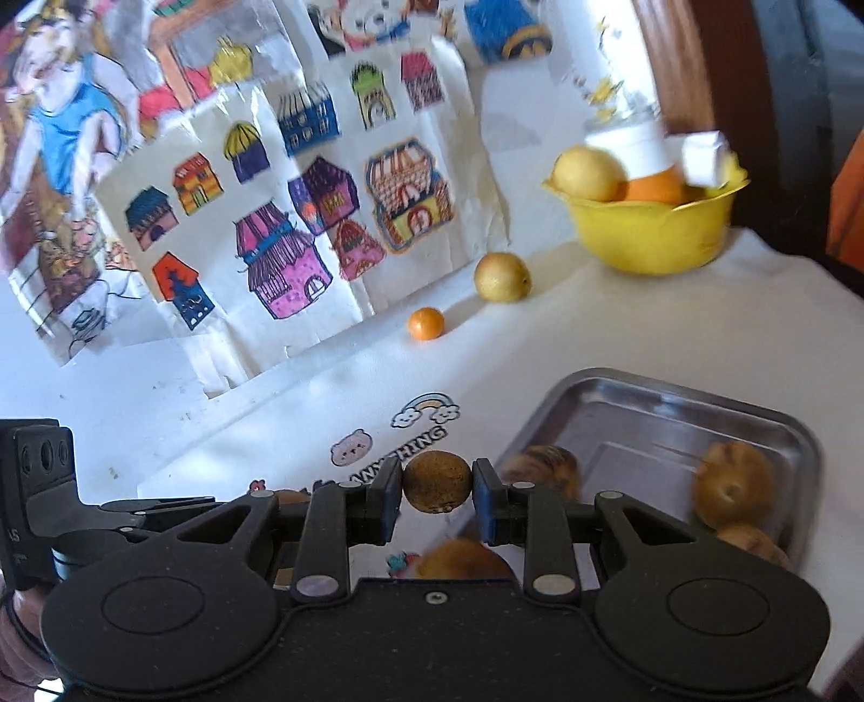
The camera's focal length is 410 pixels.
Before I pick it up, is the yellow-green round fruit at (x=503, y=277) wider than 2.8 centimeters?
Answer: yes
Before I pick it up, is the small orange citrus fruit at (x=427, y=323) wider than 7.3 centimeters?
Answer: no
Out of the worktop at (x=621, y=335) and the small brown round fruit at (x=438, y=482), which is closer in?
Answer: the small brown round fruit
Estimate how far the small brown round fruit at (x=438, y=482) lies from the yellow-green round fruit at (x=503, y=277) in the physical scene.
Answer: 28.4 centimeters
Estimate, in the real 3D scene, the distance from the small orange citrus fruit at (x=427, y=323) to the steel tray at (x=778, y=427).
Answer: 31.6 centimeters
